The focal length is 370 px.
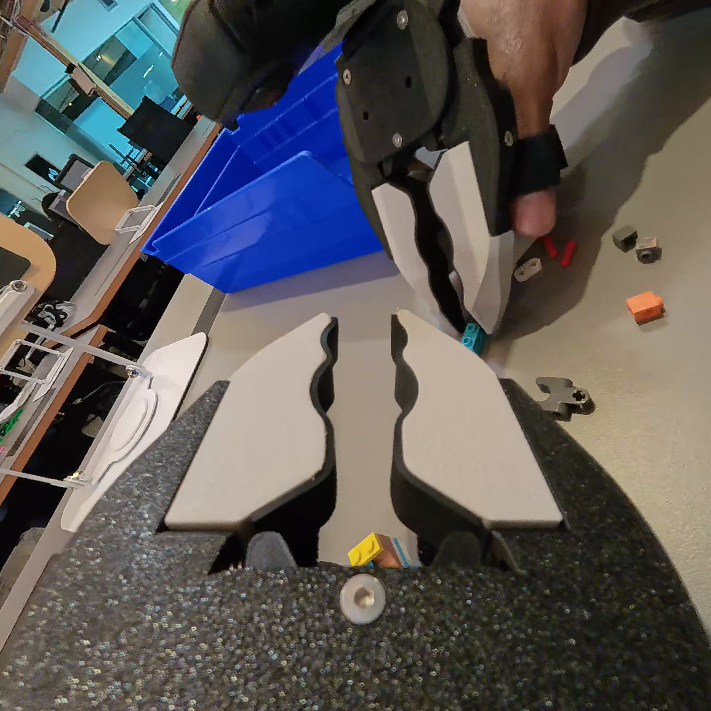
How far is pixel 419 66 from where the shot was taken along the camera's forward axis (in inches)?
5.73

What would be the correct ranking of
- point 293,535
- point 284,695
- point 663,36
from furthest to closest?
point 663,36 → point 293,535 → point 284,695

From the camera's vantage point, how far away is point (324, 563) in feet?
0.658

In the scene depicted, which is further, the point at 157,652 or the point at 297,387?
the point at 297,387

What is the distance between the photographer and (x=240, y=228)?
327mm

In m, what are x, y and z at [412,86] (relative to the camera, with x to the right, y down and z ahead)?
(0.024, -0.113, 0.152)

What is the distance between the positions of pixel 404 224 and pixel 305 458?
0.154 metres

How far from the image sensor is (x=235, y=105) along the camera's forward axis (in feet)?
0.416

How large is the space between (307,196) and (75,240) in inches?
95.67

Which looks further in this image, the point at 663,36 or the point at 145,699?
the point at 663,36

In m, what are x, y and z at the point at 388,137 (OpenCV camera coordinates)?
(0.016, -0.103, 0.173)

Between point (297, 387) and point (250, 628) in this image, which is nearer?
point (250, 628)

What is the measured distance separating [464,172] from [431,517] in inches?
5.57

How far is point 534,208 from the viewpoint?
0.168 m

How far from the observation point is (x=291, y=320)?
34.8 cm

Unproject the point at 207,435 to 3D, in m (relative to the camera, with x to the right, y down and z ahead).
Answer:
(-0.031, 0.017, 0.081)

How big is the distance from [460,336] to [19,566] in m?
3.738

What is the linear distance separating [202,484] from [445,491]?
0.045m

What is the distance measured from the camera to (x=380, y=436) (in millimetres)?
218

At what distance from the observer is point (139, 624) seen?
0.049 m

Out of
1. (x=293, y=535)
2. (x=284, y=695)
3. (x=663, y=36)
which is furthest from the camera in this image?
(x=663, y=36)

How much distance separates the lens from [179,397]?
404mm

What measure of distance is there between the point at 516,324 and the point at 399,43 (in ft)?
0.455
